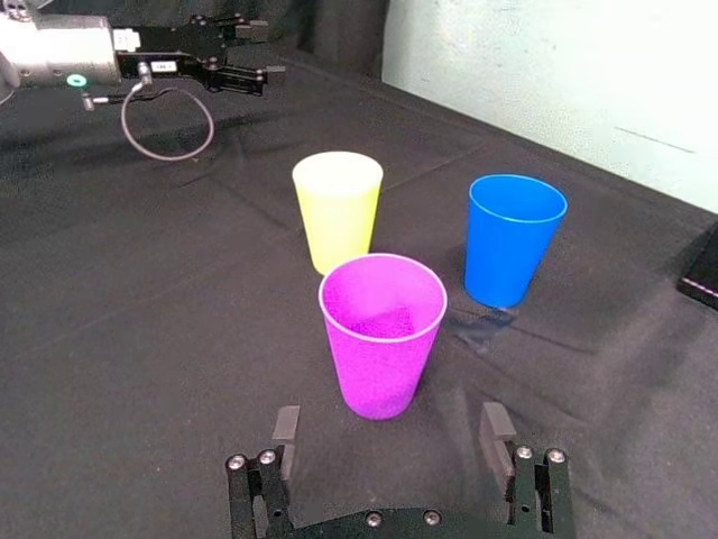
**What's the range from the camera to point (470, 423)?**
25.8 cm

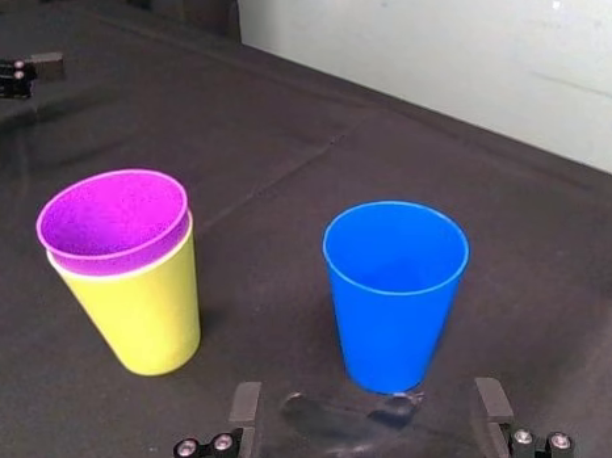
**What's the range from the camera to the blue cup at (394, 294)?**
20.3 cm

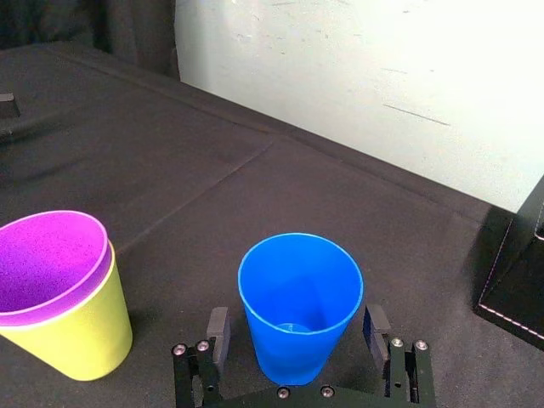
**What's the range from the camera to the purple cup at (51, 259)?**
19.1 cm

